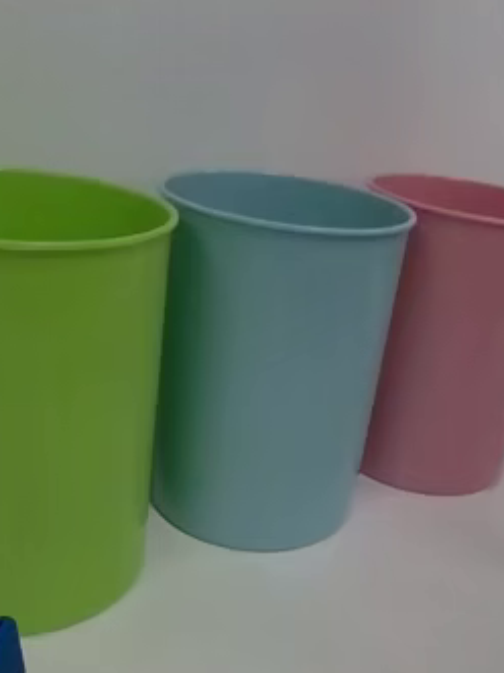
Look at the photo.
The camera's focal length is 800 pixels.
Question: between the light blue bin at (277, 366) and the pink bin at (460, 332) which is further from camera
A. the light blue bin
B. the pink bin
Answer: B

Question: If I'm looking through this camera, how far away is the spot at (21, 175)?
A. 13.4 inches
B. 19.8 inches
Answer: B

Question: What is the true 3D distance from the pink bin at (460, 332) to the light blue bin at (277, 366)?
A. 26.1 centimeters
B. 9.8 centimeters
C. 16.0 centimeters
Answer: C

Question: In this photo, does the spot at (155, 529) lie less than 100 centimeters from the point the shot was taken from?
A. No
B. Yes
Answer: B

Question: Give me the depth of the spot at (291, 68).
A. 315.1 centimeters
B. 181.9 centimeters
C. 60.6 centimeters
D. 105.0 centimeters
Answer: C

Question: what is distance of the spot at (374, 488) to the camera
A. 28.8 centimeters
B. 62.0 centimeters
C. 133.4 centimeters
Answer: B

